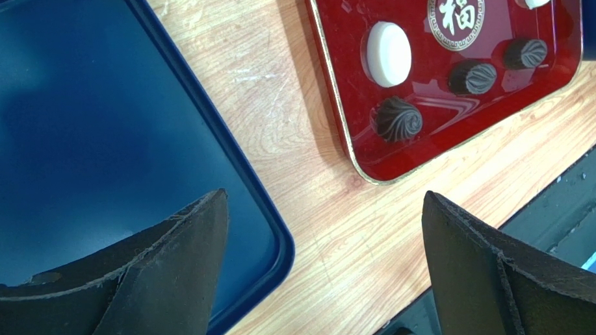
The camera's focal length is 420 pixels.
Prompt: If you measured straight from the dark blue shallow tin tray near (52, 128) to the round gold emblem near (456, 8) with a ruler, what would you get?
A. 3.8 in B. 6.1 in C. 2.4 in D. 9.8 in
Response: D.

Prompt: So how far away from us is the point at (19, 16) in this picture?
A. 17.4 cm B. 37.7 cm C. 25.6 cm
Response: A.

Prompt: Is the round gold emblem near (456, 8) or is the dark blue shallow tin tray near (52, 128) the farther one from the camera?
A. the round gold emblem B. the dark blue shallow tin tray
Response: A.

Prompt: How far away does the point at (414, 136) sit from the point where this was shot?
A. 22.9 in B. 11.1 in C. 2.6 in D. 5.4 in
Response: B.

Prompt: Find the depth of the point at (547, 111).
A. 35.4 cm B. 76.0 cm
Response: A.

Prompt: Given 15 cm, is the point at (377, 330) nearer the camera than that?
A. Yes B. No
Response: B.

